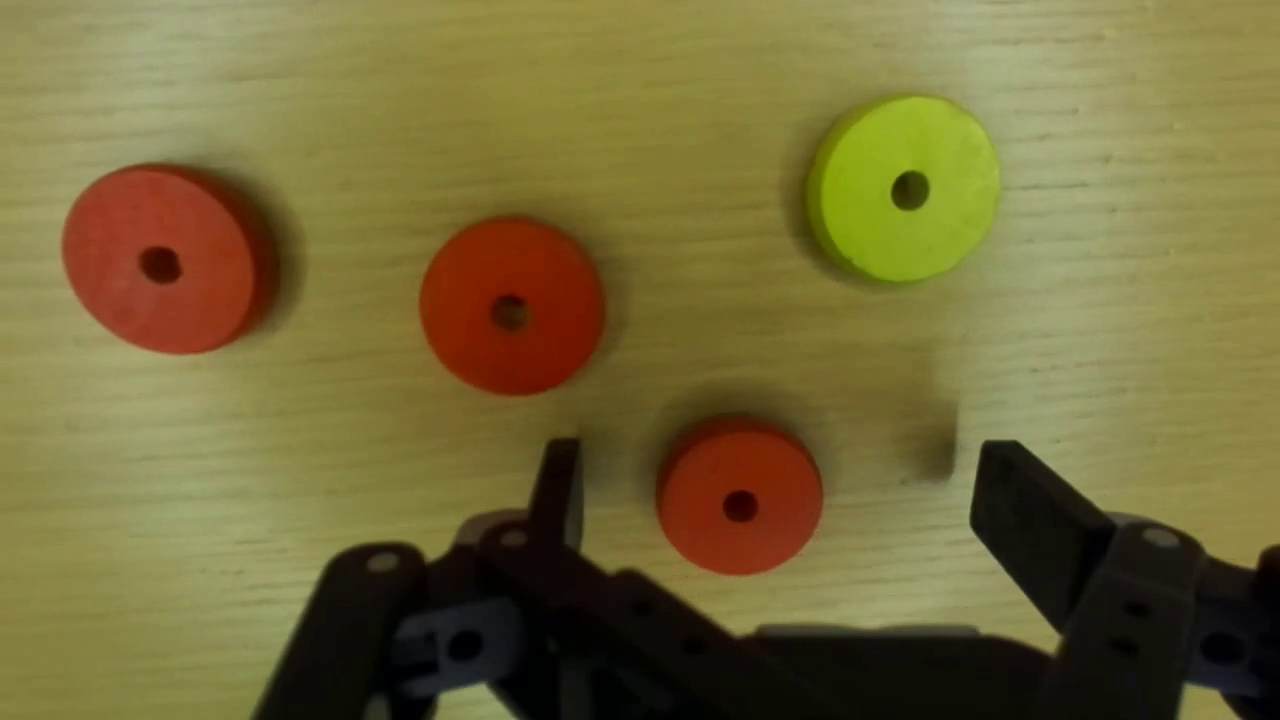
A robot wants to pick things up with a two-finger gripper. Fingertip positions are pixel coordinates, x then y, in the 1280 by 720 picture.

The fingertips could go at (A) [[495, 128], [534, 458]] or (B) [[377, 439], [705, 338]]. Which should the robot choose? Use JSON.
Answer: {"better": "A", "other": "slips"}

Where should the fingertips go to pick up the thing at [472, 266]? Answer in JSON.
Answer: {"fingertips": [[387, 227], [635, 373]]}

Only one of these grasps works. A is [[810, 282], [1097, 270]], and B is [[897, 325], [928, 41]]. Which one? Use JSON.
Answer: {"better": "B", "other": "slips"}

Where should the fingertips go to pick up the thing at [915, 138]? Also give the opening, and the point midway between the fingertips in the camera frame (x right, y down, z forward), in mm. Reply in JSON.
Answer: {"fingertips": [[862, 326], [929, 42]], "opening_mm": 57, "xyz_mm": [51, -35, 150]}

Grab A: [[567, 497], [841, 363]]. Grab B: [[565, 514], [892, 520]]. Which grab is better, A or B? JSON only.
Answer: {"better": "B", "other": "slips"}

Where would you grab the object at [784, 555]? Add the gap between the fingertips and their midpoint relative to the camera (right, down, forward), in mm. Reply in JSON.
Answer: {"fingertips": [[614, 528], [858, 444]], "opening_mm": 59, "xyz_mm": [21, 28, 167]}

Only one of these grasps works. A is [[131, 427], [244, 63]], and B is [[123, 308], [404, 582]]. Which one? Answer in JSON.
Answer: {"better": "A", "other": "finger_hits_object"}

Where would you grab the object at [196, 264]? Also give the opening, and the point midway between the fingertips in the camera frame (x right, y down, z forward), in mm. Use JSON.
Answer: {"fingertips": [[122, 108], [242, 390]], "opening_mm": 58, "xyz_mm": [-92, -22, 148]}

